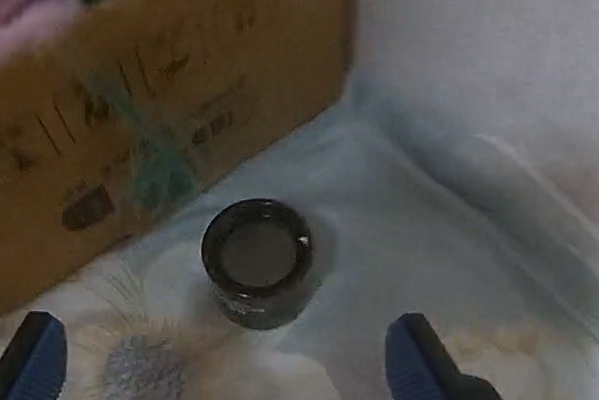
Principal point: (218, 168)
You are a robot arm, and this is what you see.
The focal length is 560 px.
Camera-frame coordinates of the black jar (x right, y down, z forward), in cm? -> [1.2, 3.0, 17.8]
